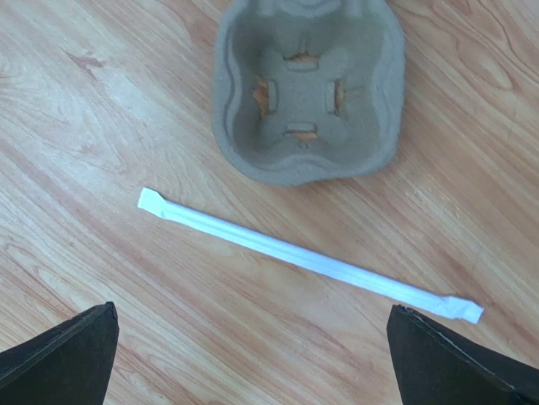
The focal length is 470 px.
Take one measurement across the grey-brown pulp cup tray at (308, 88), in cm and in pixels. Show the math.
Real size ≈ 10.3 cm
Edge pixels: (212, 92), (403, 92)
Size in pixels = 403 - 212 = 191 px
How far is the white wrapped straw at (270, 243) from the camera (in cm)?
31.2
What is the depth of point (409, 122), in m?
0.299
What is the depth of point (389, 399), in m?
0.333
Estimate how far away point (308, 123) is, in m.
0.296
